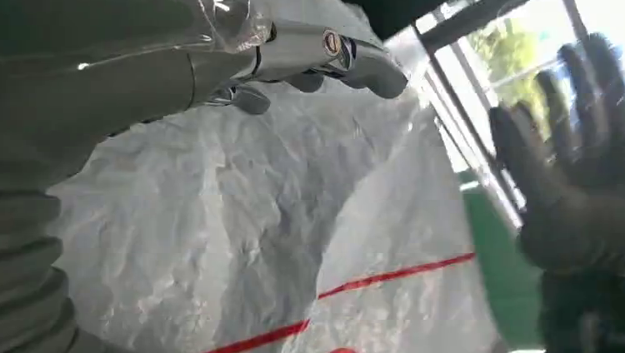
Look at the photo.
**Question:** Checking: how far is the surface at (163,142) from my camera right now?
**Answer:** About 20.4cm

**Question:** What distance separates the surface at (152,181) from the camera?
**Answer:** About 19.3cm

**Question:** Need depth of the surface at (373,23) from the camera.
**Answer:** About 35.2cm

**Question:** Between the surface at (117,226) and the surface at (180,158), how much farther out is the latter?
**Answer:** About 3.4cm

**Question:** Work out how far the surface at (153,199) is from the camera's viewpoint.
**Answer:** About 19.1cm

